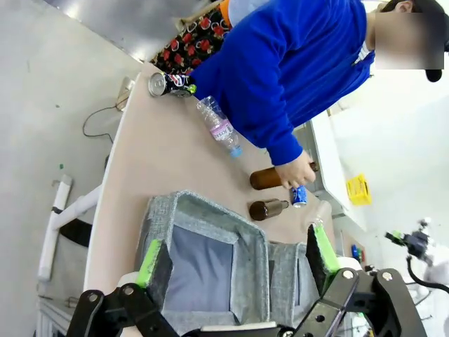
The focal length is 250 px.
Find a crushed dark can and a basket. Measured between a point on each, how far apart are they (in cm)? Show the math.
Crushed dark can: at (163, 83), depth ≈ 49.3 cm
Basket: at (359, 193), depth ≈ 220.5 cm
Difference across the image ≈ 147.1 cm
Depth difference = 220.5 - 49.3 = 171.2 cm
Straight-line distance = sqrt(difference across the image^2 + depth difference^2) = sqrt(147.1^2 + 171.2^2) = 225.7 cm
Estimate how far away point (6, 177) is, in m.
0.792
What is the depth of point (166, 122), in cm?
53.0
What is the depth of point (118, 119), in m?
1.376
